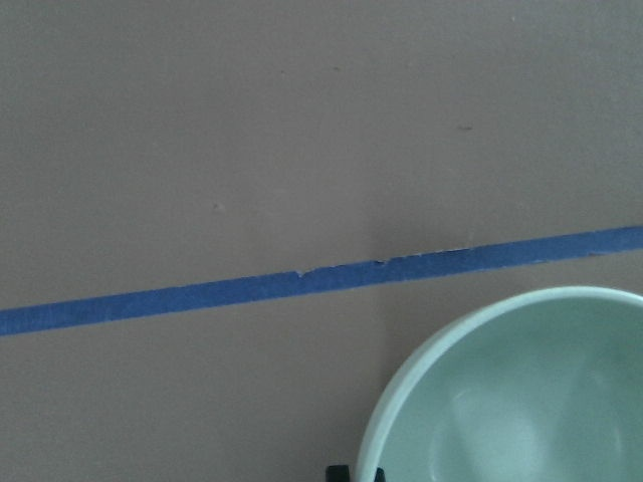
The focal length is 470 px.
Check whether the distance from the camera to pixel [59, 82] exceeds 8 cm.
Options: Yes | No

Yes

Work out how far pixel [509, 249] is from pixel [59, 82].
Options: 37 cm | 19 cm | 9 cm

19 cm

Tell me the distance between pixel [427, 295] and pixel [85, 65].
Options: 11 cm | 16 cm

16 cm

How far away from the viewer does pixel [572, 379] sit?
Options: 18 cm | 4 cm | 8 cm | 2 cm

18 cm

